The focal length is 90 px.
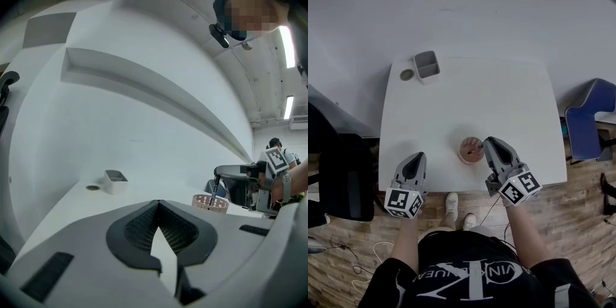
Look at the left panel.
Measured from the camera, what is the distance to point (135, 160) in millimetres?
592

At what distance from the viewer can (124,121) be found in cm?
55.8

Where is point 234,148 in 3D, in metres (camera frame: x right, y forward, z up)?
(1.746, 1.577, 0.110)

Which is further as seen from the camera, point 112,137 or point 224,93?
point 224,93

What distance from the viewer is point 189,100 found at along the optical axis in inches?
27.33

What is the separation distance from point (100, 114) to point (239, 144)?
7.384 feet

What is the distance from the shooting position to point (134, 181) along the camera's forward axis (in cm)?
58.8

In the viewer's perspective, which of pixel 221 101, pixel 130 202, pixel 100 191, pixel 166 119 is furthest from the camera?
pixel 221 101

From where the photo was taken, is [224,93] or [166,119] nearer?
[166,119]

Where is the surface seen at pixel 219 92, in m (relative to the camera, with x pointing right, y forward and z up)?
(0.921, 0.965, 0.883)

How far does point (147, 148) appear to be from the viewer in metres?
0.634

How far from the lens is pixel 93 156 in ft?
1.552

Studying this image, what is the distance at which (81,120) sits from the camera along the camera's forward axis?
437 mm

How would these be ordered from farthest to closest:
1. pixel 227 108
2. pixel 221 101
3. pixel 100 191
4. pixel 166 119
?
pixel 227 108, pixel 221 101, pixel 166 119, pixel 100 191

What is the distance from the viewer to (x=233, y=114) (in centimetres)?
123.9

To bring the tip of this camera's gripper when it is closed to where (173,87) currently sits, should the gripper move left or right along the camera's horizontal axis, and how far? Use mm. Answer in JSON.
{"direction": "right", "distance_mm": 129}

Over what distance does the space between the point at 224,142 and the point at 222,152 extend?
0.187m

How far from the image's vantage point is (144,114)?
0.623 m

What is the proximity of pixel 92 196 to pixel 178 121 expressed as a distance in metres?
0.817

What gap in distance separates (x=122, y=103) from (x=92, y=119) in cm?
22.2

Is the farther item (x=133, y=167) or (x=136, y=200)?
(x=133, y=167)

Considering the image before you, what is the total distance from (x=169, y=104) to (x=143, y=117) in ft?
0.962

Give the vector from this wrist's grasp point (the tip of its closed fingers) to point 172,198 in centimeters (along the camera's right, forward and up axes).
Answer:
(8.4, 34.0, -18.4)

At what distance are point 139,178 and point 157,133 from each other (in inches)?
13.87

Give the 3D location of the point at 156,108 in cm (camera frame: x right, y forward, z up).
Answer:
(2.0, 67.2, 36.0)

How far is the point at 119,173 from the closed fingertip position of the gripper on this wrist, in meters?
0.436

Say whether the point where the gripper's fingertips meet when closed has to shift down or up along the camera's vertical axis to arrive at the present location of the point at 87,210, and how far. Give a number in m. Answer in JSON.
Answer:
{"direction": "down", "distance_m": 0.124}
